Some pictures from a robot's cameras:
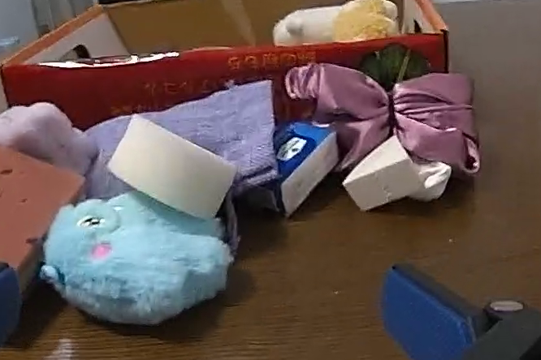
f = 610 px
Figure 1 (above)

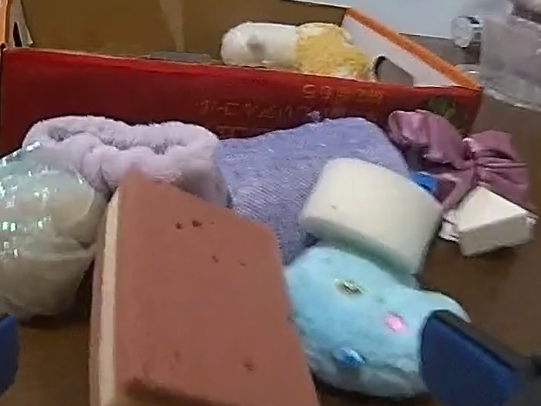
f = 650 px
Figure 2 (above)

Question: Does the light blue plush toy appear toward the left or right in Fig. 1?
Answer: left

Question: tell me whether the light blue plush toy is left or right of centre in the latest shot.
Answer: right

